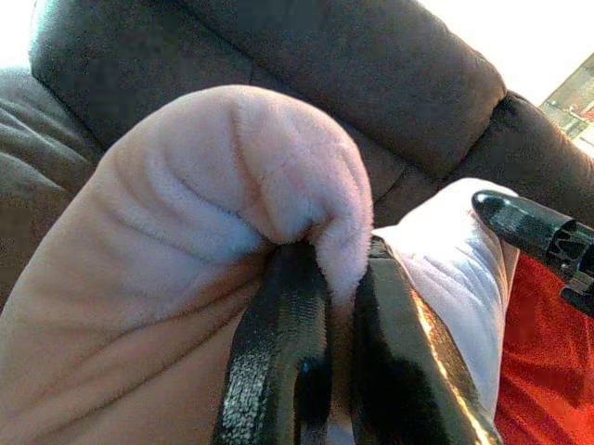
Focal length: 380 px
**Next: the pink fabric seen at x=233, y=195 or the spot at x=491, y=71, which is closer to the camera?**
pink fabric seen at x=233, y=195

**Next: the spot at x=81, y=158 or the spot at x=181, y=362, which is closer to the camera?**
spot at x=181, y=362

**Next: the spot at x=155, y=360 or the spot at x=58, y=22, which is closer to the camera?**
spot at x=155, y=360

